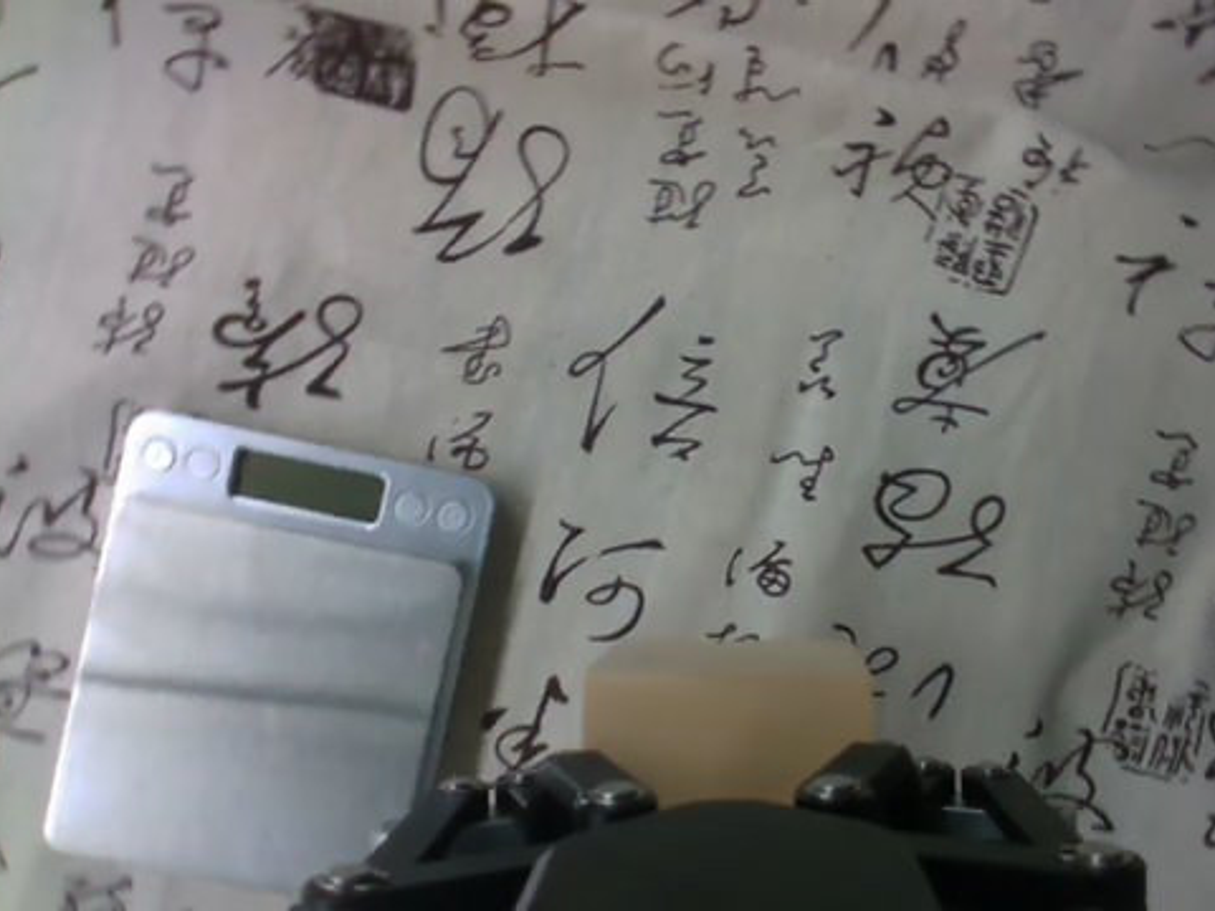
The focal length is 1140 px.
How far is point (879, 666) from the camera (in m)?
0.341
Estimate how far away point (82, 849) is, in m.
0.324
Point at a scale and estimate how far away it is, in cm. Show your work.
Pixel: (292, 547)
Edges: (88, 626), (450, 702)
Apparent size = √((450 - 88)² + (702 - 626)²) = 370 px
Actual size ≈ 10.2 cm
Depth = focal length · actual size / apparent size = 1140 · 10.2 / 370 = 31.4 cm
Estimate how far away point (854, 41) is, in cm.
34.2
